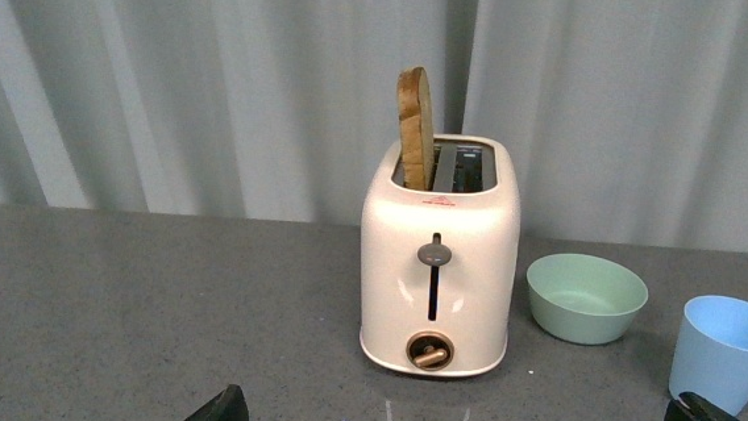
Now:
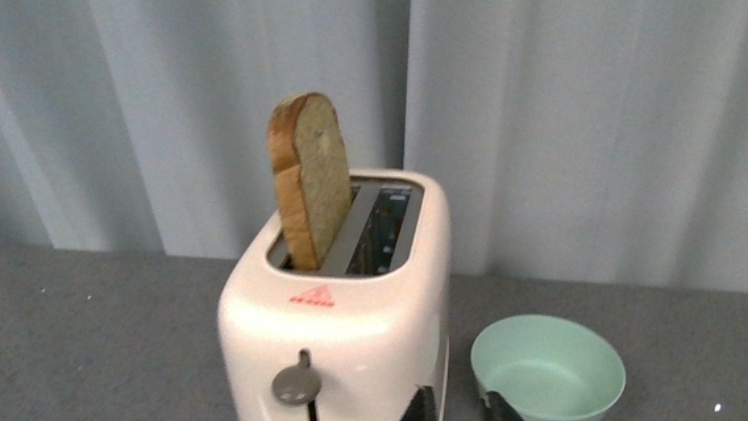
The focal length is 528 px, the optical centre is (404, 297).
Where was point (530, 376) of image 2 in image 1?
[568, 303]
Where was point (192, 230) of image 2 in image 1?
[274, 196]
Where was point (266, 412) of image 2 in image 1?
[395, 288]
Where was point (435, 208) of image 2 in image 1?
[505, 158]
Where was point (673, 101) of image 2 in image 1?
[679, 89]
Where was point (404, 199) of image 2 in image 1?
[476, 155]
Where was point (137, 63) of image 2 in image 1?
[249, 52]
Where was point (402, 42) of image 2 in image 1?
[466, 39]
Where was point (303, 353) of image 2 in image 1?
[436, 235]
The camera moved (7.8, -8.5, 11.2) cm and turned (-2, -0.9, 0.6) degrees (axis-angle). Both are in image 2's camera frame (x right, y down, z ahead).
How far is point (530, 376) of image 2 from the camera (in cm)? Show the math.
Same point in image 1: (568, 303)
Lens distortion: small
With the camera's turn undone = (568, 303) rotated by (2, 0.9, -0.6) degrees = (577, 283)
Parallax in y = 283 - 376 = -93 px
Pixels from centre = 283 - 297 = -14 px
Depth = (focal length * move down - pixels from centre * move ahead) / parallax = (528 * (-8.5) - (-14) * 11.2) / (-93) = (-4488 - (-156.8)) / (-93) = -4331.2 / (-93) = 46.6 cm
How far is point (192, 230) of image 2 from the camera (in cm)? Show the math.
Same point in image 1: (274, 196)
Lens distortion: small
With the camera's turn undone = (274, 196) rotated by (2, 0.9, -0.6) degrees = (281, 179)
Parallax in x = 281 - 192 = 89 px
Pixels from centre = 281 - 404 = -123 px
Depth = (focal length * move right - pixels from centre * move ahead) / parallax = (528 * 7.8 - (-123) * 11.2) / 89 = (4118.4 - (-1377.6)) / 89 = 5496 / 89 = 61.8 cm
